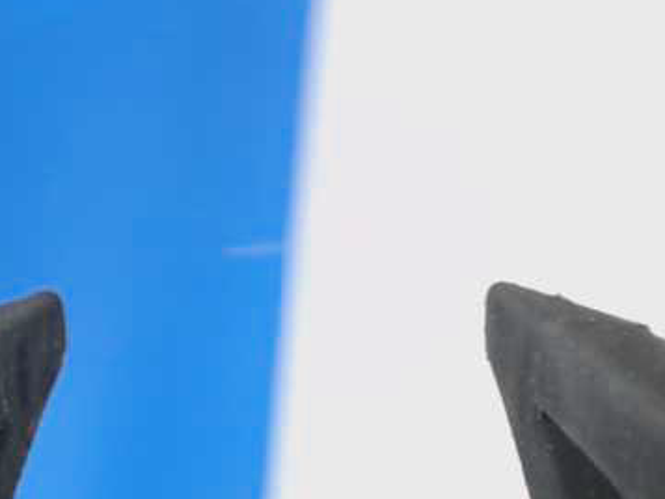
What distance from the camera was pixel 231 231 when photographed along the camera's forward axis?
0.33 m

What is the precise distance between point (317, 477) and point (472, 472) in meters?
0.04

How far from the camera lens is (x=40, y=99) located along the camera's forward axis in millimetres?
348

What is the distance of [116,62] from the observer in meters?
0.35

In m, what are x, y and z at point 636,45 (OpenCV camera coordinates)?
(0.080, -0.054, 0.327)

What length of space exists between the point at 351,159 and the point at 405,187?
0.66 inches

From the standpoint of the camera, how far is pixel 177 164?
339mm

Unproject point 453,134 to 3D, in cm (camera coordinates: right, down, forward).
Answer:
(3.2, -3.1, 32.7)

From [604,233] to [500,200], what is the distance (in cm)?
2.8

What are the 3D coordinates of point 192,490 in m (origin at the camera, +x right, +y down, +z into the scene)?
(-0.035, 0.061, 0.305)

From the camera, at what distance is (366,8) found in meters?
0.34

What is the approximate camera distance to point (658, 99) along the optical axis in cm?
32.2

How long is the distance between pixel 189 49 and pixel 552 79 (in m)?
0.10

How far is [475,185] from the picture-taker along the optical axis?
32.3cm

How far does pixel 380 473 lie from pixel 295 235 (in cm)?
6.9

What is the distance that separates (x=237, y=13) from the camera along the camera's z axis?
35.3 centimetres

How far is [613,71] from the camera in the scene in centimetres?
32.5

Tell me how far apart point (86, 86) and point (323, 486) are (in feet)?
0.44
